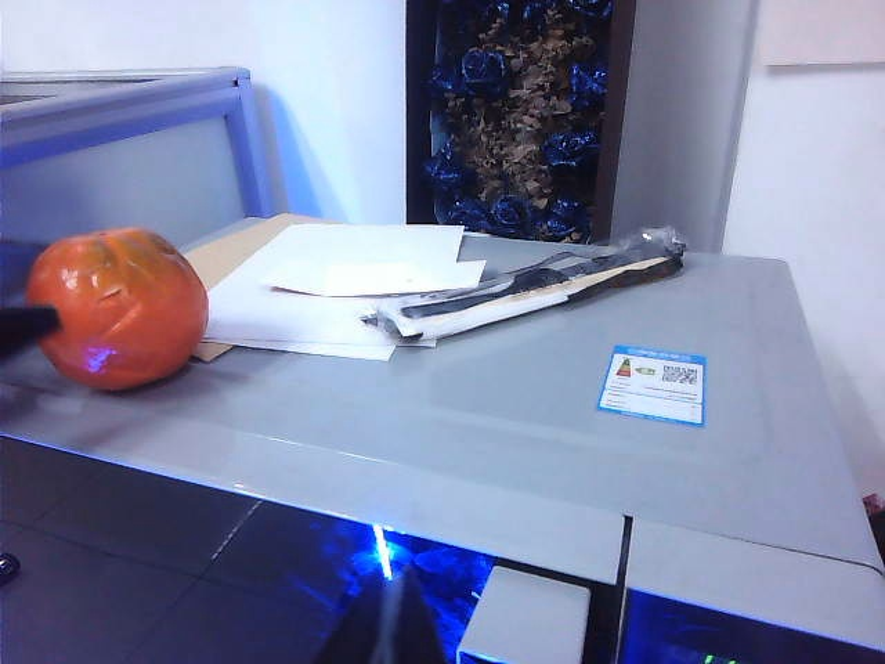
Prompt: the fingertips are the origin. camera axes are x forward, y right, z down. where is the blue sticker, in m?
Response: (0.200, 0.104, -0.011)

